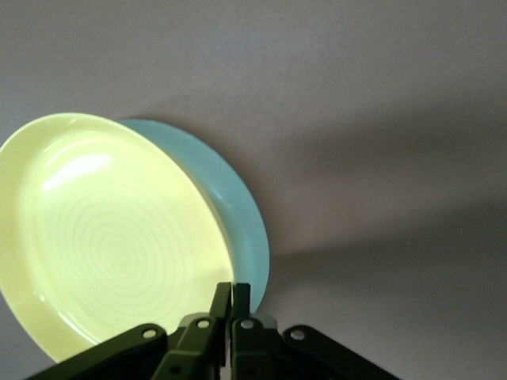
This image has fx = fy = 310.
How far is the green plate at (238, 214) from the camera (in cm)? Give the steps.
True span ≈ 11.5 cm
Edge pixels: (160, 122), (268, 275)
Apparent span = √((268 − 160)² + (275 − 122)²) = 187 px
Distance = focal length × true span ÷ apparent span = 310 × 11.5 ÷ 187 = 19.1 cm
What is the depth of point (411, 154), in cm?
16.2
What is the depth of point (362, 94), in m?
0.161
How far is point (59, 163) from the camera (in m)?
0.172
